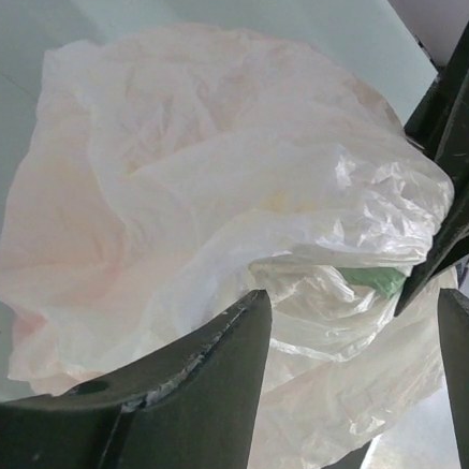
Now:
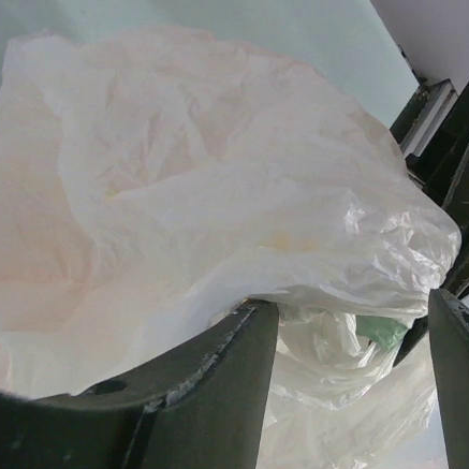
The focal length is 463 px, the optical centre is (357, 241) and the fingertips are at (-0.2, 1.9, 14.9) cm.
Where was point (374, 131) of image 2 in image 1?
[368, 97]
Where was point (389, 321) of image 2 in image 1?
[386, 270]
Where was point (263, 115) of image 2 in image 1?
[266, 94]
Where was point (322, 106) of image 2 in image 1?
[317, 77]
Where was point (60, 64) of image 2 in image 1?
[86, 64]
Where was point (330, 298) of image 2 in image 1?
[326, 252]
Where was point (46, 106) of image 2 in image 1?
[77, 104]
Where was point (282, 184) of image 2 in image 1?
[279, 146]
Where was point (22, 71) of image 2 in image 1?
[56, 76]
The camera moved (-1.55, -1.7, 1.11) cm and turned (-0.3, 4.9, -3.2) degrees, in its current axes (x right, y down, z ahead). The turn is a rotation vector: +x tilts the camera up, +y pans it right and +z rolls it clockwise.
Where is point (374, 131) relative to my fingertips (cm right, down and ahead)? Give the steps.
In image 1: (368, 97)
Lens distortion: small
Without the rotation = (368, 97) rotated by (0.3, -4.9, 3.2) degrees = (336, 94)
Parallax in x = 336 − 374 = -38 px
Pixels from centre = 336 − 357 = -21 px
Depth = (focal length × move right − pixels from centre × move ahead) / parallax = (463 × (-1.55) − (-21) × 1.11) / (-38) = (-717.65 − (-23.31)) / (-38) = -694.34 / (-38) = 18.3 cm
Right of the camera = (x − centre x) × depth / focal length = (374 − 357) × 18.3 / 463 = 0.7 cm
Down from the camera = (y − centre y) × depth / focal length = (131 − 241) × 18.3 / 463 = -4.3 cm
From the fingertips = (right, down, depth) − fingertips = (0.7, -4.3, 18.3) − (-0.2, 1.9, 14.9) = (0.9, -6.2, 3.4) cm
If I closed now, would that point be between the fingertips? no
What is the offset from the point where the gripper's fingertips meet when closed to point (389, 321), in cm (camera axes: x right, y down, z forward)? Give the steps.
In image 1: (386, 270)
Lens distortion: small
Without the rotation = (386, 270) rotated by (0.3, -4.9, 3.2) degrees = (345, 268)
Parallax in y = 268 − 321 = -53 px
Pixels from centre = 268 − 241 = 27 px
Depth = (focal length × move down − pixels from centre × move ahead) / parallax = (463 × (-1.7) − 27 × 1.11) / (-53) = (-787.1 − 29.97) / (-53) = -817.07 / (-53) = 15.4 cm
Right of the camera = (x − centre x) × depth / focal length = (389 − 357) × 15.4 / 463 = 1.1 cm
Down from the camera = (y − centre y) × depth / focal length = (321 − 241) × 15.4 / 463 = 2.7 cm
From the fingertips = (right, down, depth) − fingertips = (1.1, 2.7, 15.4) − (-0.2, 1.9, 14.9) = (1.3, 0.8, 0.5) cm
If I closed now, would that point be between the fingertips? yes
